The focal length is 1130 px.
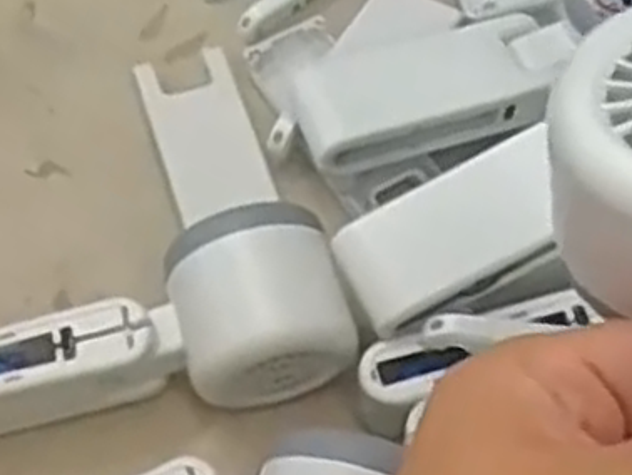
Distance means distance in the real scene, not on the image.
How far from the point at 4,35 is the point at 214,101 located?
10.0 cm

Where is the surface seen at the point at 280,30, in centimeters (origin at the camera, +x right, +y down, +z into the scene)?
(-1.5, -8.8, 47.6)

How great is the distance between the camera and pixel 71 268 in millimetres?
433

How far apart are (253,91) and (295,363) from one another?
13.2 centimetres

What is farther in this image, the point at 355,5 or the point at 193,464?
the point at 355,5

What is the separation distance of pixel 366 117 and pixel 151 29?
12.3 centimetres

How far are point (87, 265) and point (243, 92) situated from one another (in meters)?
0.09

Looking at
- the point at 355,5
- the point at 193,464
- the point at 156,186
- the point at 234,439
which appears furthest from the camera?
the point at 355,5

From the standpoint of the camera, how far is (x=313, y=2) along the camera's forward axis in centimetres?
48.7

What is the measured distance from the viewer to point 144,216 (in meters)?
0.44

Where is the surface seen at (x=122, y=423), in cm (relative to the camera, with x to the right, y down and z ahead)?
(-6.9, 6.6, 40.1)

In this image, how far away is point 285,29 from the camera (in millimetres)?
477

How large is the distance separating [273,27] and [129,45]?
0.06 meters

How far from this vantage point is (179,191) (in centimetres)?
43.6

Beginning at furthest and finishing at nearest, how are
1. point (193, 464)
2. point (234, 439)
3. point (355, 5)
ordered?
point (355, 5) → point (234, 439) → point (193, 464)

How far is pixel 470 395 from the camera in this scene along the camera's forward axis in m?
0.21

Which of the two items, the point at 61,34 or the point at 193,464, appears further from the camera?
the point at 61,34

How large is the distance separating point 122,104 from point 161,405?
0.428 feet

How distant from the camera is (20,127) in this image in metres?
0.46

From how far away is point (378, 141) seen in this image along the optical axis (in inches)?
16.40

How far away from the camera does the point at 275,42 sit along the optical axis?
47.1cm

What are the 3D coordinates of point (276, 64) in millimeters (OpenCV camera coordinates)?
(-16, -72, 466)
